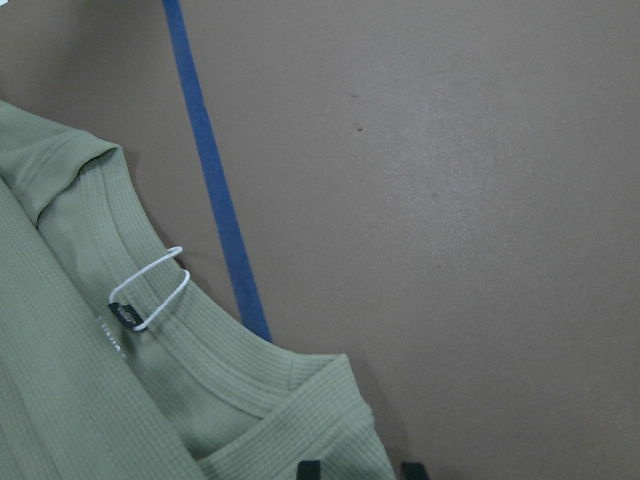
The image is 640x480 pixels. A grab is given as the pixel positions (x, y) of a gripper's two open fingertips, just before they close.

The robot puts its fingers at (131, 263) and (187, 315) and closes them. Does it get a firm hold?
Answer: Yes

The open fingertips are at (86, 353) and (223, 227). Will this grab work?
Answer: No

